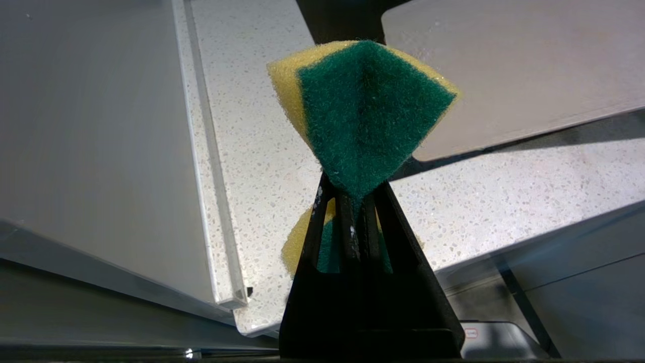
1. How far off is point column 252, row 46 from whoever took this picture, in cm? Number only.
46.6
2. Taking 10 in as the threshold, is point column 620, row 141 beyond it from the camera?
yes
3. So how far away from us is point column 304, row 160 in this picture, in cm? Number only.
36.6
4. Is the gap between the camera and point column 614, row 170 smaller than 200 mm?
no
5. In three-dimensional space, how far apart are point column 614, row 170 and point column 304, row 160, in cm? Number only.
33.2
